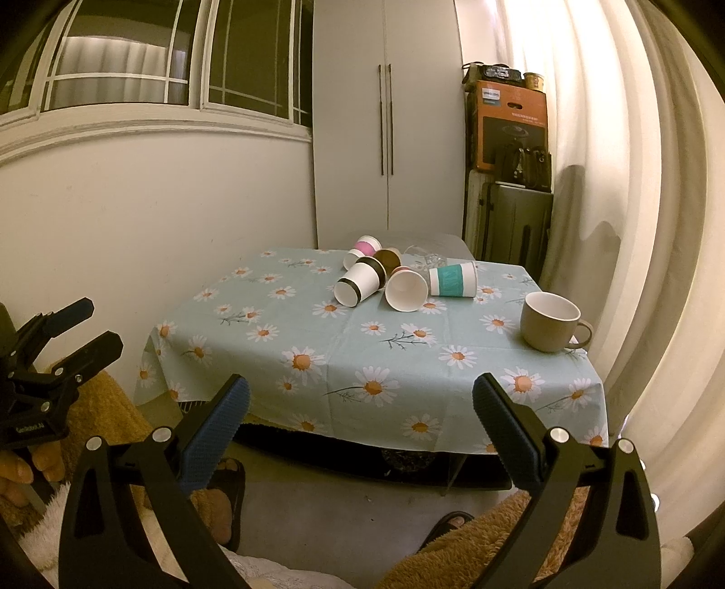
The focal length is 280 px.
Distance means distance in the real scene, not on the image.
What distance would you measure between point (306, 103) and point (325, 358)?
1.854m

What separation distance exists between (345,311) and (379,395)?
18.8 centimetres

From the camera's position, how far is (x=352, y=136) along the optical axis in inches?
62.67

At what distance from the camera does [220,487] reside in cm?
48.3

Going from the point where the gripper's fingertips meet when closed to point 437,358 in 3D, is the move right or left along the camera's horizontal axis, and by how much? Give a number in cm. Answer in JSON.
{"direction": "right", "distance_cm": 10.7}

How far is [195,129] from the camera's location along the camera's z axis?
2.395 ft

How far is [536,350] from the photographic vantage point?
0.363 meters

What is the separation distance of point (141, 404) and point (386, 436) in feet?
1.804

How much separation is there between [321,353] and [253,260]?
51.4cm

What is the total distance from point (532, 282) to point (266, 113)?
147.5 centimetres

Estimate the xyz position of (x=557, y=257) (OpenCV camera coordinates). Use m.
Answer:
(0.904, -0.197, 1.023)

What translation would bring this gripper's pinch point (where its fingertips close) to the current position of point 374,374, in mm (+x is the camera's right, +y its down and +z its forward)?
(20, 60, 226)

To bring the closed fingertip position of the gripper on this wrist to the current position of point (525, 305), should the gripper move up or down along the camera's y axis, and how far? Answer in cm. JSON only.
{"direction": "up", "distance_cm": 2.9}

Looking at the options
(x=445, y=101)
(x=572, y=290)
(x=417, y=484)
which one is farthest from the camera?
(x=445, y=101)

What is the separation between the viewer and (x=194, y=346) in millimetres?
423

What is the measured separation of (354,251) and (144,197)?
67.9 cm

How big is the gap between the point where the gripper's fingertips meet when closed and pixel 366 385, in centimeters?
24.0

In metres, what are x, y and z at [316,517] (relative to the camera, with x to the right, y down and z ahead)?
(-0.096, 0.490, 0.484)

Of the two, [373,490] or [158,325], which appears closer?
[158,325]

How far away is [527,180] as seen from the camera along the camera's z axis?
3.504 feet

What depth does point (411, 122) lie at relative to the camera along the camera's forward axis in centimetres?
146.8

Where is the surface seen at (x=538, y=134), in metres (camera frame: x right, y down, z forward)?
(0.964, -0.895, 1.062)

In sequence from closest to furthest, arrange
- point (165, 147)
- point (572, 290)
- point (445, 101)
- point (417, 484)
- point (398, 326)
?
point (398, 326) → point (417, 484) → point (165, 147) → point (572, 290) → point (445, 101)

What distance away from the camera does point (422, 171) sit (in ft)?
5.256

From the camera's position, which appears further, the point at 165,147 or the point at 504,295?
the point at 165,147

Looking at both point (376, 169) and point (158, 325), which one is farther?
point (376, 169)

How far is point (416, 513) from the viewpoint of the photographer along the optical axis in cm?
48.6
